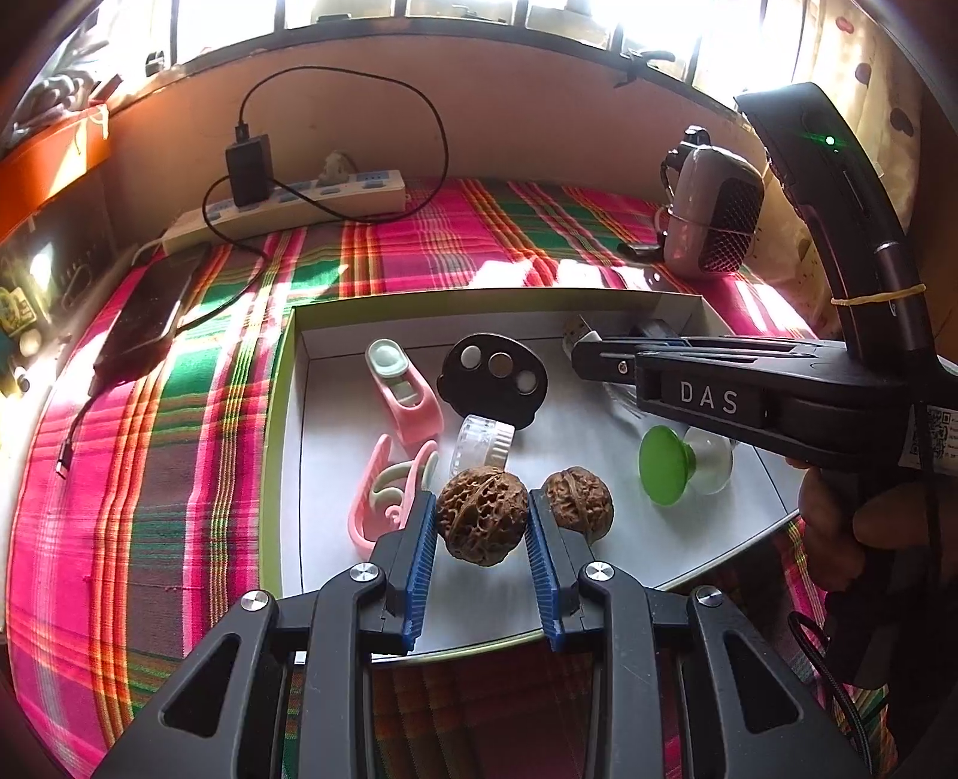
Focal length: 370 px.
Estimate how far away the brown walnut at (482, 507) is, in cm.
11.7
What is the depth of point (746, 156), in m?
0.42
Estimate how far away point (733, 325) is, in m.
0.26
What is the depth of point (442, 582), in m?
0.12
